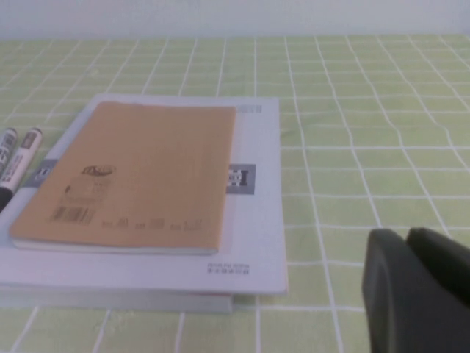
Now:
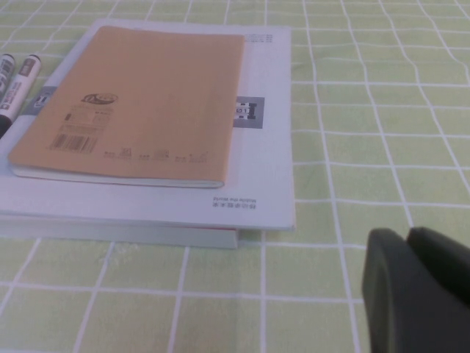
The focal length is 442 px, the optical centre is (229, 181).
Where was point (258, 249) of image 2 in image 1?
[253, 313]
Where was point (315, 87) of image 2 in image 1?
[304, 152]
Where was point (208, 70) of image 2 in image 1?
[202, 140]
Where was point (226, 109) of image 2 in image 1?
[219, 176]
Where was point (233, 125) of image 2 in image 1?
[226, 192]
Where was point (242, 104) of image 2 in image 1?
[234, 171]
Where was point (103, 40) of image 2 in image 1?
[103, 114]
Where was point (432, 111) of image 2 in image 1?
[416, 173]
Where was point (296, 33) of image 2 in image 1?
[284, 102]
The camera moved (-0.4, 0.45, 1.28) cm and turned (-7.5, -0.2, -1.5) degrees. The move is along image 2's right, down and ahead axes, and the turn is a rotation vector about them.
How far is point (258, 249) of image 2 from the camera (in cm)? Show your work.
Match in image 1: (253, 313)
Lens distortion: small
Without the rotation = (253, 313) rotated by (7.5, 0.2, 1.5) degrees = (251, 253)
Shift in x = 251 - 258 = -7 px, too small to triangulate
Depth ~ 27.5 cm
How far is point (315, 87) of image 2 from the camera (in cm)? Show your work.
Match in image 1: (304, 152)
Lens distortion: small
Without the rotation = (304, 152) rotated by (7.5, 0.2, 1.5) degrees = (308, 95)
Shift in y = 95 - 87 = 8 px, too small to triangulate
Depth ~ 41.2 cm
